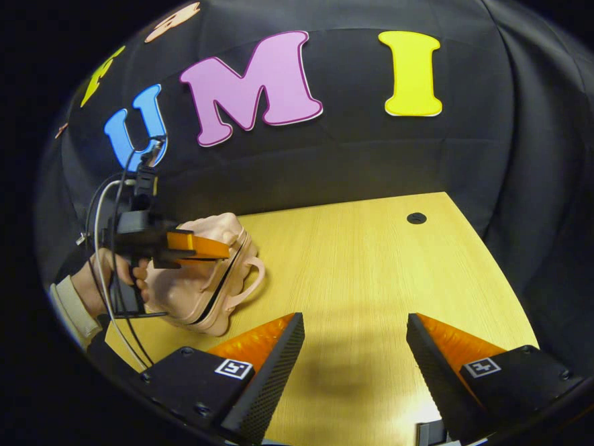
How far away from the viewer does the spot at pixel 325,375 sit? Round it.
26 centimetres

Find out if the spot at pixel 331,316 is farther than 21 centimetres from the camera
Yes

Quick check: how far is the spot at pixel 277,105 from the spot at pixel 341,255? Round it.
45 centimetres

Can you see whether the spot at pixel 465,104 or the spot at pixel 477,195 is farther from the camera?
The spot at pixel 477,195

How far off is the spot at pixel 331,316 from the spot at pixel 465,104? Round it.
71 centimetres

